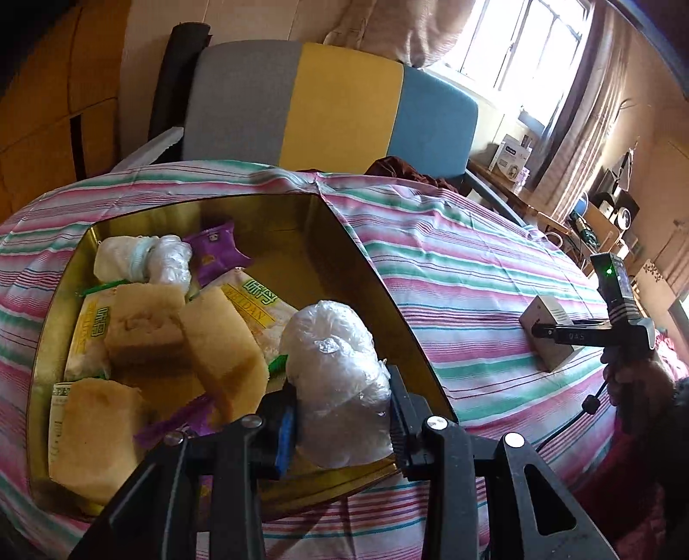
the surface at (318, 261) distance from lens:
28.7 cm
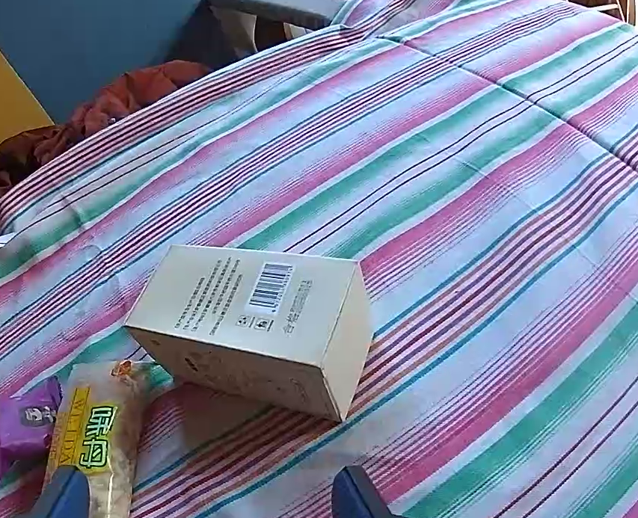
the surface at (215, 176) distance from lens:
33.3 cm
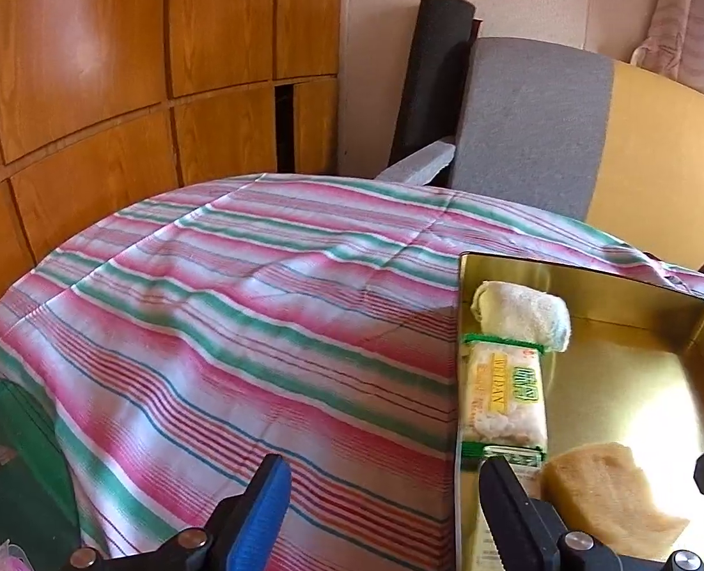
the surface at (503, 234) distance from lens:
46.8 cm
